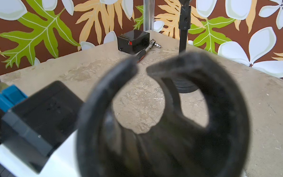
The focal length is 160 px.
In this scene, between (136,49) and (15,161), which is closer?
(15,161)

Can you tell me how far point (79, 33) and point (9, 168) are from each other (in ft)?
1.97

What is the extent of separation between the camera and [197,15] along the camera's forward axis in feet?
1.95

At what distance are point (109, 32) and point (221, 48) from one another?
0.45 metres

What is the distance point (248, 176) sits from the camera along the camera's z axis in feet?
0.77

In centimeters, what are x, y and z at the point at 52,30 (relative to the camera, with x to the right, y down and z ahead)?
(-30.1, -18.1, 54.4)

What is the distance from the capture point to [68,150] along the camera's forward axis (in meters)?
0.07

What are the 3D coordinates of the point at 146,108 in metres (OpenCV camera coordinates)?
(0.012, 0.040, 0.349)

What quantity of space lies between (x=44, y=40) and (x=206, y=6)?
0.57 metres

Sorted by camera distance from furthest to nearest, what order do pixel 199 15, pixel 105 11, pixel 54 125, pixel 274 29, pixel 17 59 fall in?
pixel 105 11 > pixel 199 15 > pixel 17 59 > pixel 274 29 > pixel 54 125

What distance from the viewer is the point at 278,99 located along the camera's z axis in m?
0.37

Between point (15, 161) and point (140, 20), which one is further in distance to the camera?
point (140, 20)

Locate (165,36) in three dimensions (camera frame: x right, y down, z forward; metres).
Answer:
(0.107, -0.212, 0.696)

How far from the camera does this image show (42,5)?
0.50 metres

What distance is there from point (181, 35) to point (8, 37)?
19.54 inches

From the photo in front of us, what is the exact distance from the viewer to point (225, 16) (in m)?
0.52

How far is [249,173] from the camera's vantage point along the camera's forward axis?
237 millimetres

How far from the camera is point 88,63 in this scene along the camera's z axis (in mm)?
508

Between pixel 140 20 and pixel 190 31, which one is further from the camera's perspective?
pixel 140 20

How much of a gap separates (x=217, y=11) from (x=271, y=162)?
455 millimetres

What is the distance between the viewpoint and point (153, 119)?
321 millimetres

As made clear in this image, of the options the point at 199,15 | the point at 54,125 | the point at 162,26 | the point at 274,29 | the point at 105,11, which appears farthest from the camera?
the point at 162,26

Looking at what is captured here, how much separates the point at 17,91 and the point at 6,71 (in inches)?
22.07
